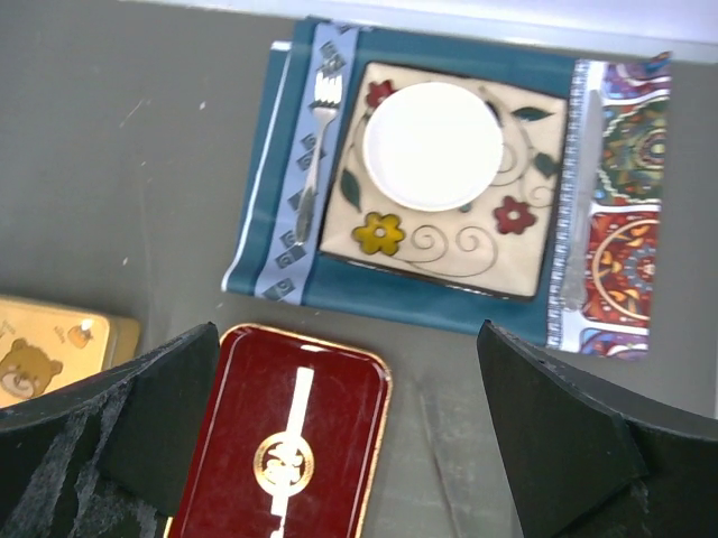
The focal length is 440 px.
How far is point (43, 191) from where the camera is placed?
472 mm

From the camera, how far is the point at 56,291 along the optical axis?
0.453 meters

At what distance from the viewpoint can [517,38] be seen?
18.33 inches

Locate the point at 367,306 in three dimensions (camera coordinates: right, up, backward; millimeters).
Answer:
(8, -32, -415)

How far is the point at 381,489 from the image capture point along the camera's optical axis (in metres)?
0.402

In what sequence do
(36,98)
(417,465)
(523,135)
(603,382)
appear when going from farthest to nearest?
(36,98) > (523,135) > (417,465) > (603,382)

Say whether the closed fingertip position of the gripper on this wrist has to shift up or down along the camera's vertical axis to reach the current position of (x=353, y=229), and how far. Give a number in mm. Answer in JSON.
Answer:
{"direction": "up", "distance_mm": 62}

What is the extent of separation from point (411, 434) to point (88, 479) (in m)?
0.365

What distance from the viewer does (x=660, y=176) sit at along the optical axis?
422mm

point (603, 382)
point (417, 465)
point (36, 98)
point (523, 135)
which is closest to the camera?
point (603, 382)

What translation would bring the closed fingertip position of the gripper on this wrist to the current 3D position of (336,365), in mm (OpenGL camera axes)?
(-18, -69, -271)

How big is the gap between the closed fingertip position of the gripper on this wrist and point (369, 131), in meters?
0.269

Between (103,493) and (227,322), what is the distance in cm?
36.6

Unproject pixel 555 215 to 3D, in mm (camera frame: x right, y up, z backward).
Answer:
(190, 55, -423)

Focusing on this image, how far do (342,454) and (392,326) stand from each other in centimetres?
12.7

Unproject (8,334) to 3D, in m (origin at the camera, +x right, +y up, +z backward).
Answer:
(-0.317, -0.056, -0.392)

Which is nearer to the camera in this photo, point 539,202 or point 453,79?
point 539,202

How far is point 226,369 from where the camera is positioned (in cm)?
42.4

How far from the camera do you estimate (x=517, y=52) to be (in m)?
0.461

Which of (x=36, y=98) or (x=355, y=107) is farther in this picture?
(x=36, y=98)

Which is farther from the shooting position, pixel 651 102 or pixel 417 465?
pixel 651 102

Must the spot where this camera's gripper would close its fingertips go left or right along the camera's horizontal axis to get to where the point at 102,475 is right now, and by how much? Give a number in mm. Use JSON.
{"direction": "left", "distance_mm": 43}

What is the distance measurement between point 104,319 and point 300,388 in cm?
18.7

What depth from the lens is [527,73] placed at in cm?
45.3

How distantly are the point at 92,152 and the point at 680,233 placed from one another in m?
0.614

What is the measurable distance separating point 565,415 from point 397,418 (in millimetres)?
340

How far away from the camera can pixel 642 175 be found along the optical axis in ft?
1.392
